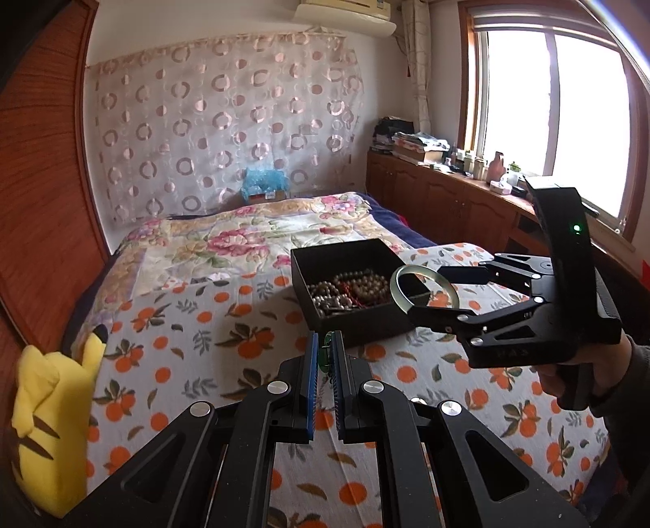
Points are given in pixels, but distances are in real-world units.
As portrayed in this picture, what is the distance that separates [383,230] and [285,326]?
1012 mm

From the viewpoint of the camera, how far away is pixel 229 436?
6.1cm

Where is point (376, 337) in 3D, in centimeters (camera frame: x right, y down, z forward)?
(5.7, 6.7, 26.6)

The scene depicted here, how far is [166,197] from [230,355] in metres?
1.991

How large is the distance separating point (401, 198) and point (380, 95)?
41.45 inches

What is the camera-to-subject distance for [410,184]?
1765mm

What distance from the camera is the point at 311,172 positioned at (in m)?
2.048

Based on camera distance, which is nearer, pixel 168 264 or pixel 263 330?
pixel 263 330

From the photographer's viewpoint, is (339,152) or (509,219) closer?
(509,219)

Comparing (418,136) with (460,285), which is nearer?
(460,285)

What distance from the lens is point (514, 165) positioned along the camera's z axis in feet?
3.823

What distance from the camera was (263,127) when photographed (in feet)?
5.615

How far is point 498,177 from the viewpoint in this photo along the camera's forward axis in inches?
48.20

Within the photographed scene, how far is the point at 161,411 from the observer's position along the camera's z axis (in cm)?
18.0

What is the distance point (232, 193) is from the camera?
75.19 inches

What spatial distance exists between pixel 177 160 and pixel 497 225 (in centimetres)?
225.1

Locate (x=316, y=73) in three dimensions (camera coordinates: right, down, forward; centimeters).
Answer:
(-6.6, -167.0, 155.4)
